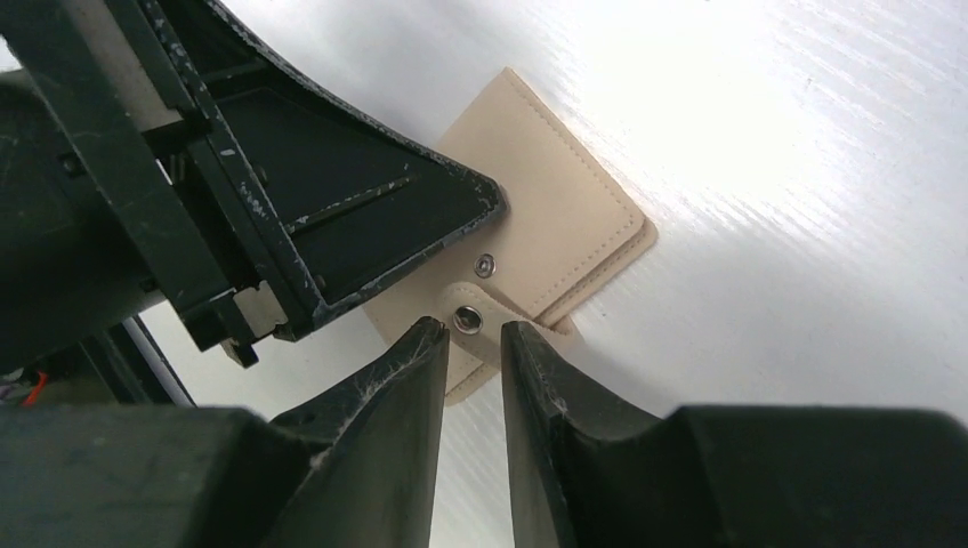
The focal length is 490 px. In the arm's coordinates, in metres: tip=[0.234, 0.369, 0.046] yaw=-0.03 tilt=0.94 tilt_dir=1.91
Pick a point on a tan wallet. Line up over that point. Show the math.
Tan wallet: at (532, 265)
Going straight down, the gripper lands at: (497, 325)
Error right in the picture ≈ 0.006 m
Error up in the picture ≈ 0.020 m
Picture right, in the arm's axes = (cos(yaw), sin(yaw)) = (cos(-0.03), sin(-0.03)) = (1.000, -0.030)
Picture up, in the arm's axes = (-sin(yaw), cos(yaw)) = (0.030, 1.000)
Move = error right × picture right + error up × picture up = 0.006 × (1.000, -0.030) + 0.020 × (0.030, 1.000) = (0.007, 0.020) m
Target = tip + move = (0.234, 0.369) + (0.007, 0.020) = (0.241, 0.389) m
Distance to move = √(0.007² + 0.020²) = 0.021 m
Lined up already (within 0.02 m)? 0.021 ≥ 0.02, so no
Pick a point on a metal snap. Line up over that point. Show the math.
Metal snap: at (468, 322)
Going straight down, the gripper lands at: (497, 325)
Error right in the picture ≈ -0.013 m
Error up in the picture ≈ 0.000 m
Picture right, in the arm's axes = (cos(yaw), sin(yaw)) = (cos(-0.03), sin(-0.03)) = (1.000, -0.030)
Picture up, in the arm's axes = (-sin(yaw), cos(yaw)) = (0.030, 1.000)
Move = error right × picture right + error up × picture up = -0.013 × (1.000, -0.030) + 0.000 × (0.030, 1.000) = (-0.013, 0.000) m
Target = tip + move = (0.234, 0.369) + (-0.013, 0.000) = (0.221, 0.369) m
Distance to move = √((-0.013)² + 0.000²) = 0.013 m
Lined up already (within 0.02 m)? 0.013 < 0.02, so yes
